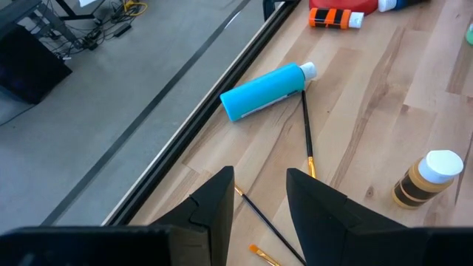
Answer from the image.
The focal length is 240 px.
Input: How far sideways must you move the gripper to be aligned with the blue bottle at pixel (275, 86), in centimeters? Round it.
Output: Right: 5 centimeters
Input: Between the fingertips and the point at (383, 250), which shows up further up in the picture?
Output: The fingertips
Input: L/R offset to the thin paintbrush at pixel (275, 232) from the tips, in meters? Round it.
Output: Right: 0.04 meters
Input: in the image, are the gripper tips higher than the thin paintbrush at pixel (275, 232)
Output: Yes
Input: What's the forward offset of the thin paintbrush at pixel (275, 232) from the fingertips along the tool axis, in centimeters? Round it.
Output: 15 centimeters
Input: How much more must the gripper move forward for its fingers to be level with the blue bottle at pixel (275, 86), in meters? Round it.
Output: 0.29 meters
